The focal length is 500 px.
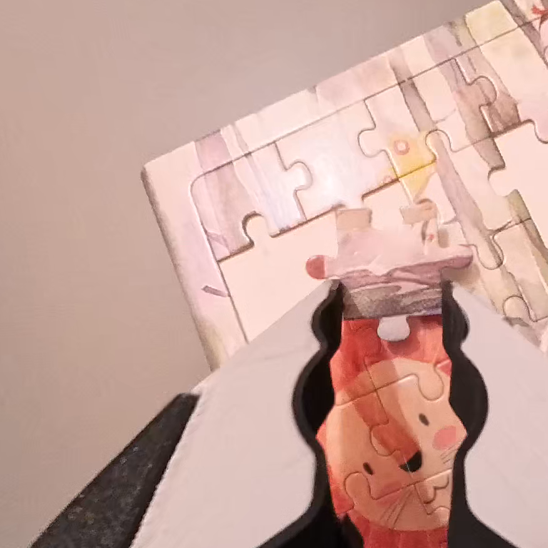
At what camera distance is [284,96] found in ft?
0.629

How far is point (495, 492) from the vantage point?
0.065 m

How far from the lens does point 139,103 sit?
21.2cm

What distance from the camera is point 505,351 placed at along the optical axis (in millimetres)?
94

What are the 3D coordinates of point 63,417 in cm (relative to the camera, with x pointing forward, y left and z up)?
(19.3, 6.8, -5.2)

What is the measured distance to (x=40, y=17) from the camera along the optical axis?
0.236 meters

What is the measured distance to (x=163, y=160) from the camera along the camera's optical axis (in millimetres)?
203

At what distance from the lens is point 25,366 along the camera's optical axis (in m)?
0.203

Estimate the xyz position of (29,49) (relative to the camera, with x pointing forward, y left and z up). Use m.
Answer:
(0.235, 0.086, 0.082)

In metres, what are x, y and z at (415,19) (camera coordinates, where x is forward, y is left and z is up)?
(0.181, -0.052, 0.088)

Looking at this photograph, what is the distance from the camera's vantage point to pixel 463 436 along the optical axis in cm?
14.2

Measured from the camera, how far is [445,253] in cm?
15.1
